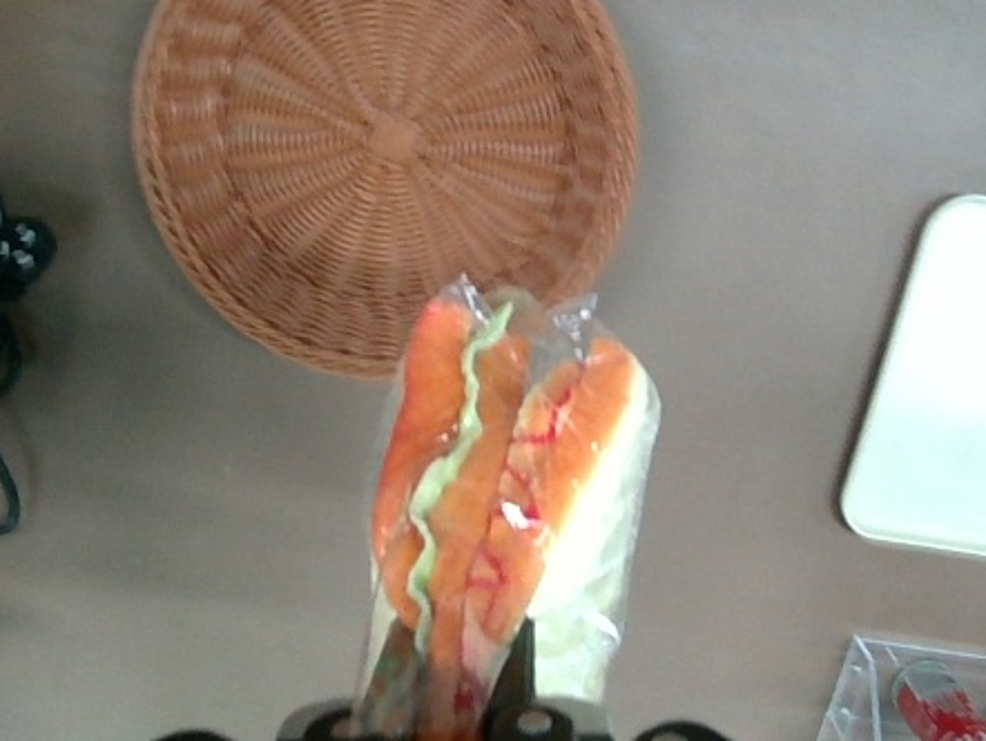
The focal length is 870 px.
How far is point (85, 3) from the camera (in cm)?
52.3
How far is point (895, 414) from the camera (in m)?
0.634
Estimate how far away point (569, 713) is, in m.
0.121
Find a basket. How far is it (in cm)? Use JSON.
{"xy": [382, 97], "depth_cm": 53.4}
